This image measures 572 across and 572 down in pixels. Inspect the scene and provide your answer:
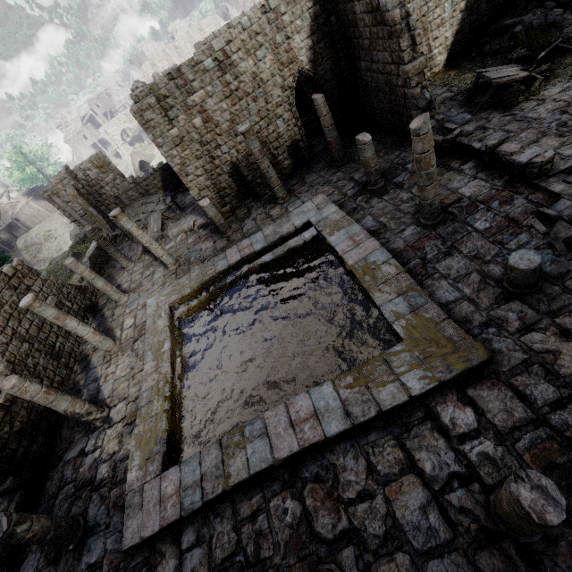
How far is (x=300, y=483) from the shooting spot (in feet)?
20.9

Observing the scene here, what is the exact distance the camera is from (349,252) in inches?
389

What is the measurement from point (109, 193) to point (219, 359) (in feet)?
67.8

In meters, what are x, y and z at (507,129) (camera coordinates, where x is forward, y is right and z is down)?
(10.77, 8.33, -5.91)

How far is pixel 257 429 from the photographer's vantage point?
7.29 m

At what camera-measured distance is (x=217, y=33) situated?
1961cm

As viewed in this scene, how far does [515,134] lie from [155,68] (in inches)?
2360

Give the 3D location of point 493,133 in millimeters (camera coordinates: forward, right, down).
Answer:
(10953, 7958, -5836)

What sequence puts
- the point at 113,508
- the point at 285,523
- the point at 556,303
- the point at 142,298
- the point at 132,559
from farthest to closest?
the point at 142,298, the point at 113,508, the point at 132,559, the point at 556,303, the point at 285,523

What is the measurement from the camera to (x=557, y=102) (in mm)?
10469

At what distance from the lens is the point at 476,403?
5.94m

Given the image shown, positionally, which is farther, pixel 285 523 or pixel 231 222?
pixel 231 222

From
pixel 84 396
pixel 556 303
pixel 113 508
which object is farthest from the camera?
pixel 84 396

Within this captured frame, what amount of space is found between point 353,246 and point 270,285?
368 centimetres

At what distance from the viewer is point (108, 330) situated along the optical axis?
14.5m

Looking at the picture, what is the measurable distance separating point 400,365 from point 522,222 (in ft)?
17.9

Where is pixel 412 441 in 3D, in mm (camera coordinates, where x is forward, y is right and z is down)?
(6004, 2655, 3255)

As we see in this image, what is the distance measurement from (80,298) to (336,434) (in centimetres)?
1678

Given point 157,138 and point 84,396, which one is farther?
point 157,138

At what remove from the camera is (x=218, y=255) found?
13.8 metres

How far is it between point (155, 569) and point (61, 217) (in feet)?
232

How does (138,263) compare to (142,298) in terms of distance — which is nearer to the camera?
(142,298)

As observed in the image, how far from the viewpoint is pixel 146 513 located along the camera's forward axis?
7.37 meters
